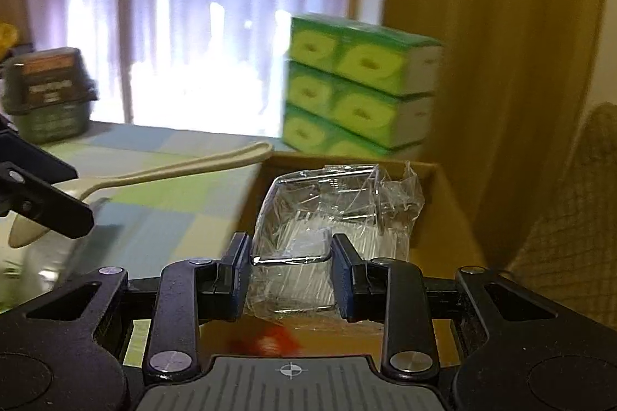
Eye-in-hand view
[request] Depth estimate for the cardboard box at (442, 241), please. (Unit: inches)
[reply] 16.5 inches
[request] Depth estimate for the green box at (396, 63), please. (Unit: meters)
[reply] 0.563 meters
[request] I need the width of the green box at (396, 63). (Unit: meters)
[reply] 0.090 meters
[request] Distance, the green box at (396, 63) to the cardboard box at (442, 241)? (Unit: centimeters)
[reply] 26.4 centimeters
